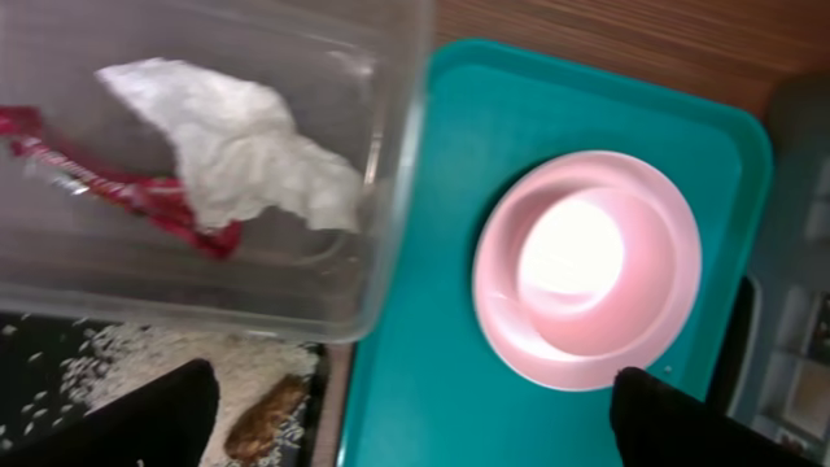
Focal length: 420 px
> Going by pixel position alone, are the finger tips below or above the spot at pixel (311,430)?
The finger tips appear above the spot at pixel (311,430) in the photo.
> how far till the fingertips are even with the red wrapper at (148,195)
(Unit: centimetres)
16.4 centimetres ahead.
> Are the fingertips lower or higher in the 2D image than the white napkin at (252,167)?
In the 2D image, the fingertips appear lower than the white napkin at (252,167).
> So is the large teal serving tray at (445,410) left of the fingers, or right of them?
Pretty sure it's right.
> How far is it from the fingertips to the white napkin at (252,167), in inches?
I'd put it at 8.2 inches.
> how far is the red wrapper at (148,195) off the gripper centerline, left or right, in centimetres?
Just about 16.0 centimetres left.
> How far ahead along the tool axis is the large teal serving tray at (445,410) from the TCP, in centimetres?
17.3 centimetres more.
